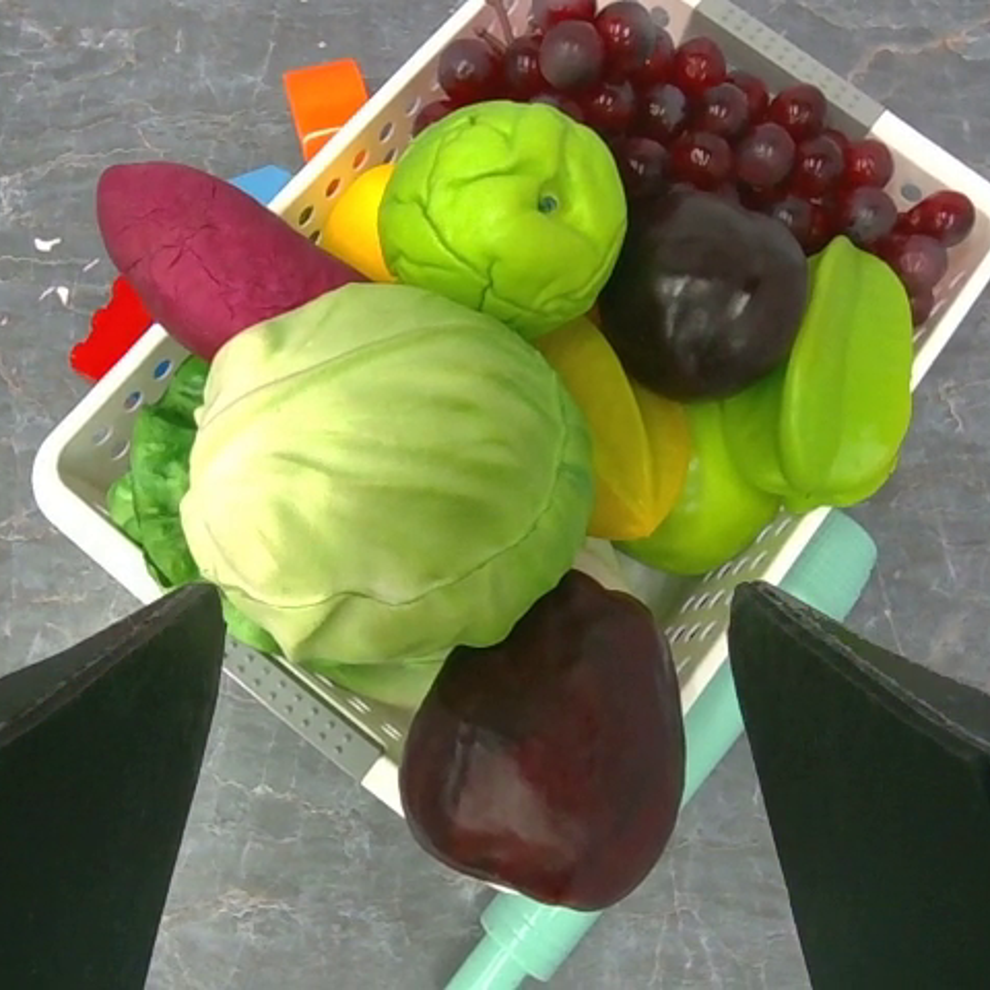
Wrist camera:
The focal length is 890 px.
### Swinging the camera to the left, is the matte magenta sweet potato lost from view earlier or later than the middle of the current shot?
later

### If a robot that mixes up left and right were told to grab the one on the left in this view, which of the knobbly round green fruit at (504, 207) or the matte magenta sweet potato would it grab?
the knobbly round green fruit

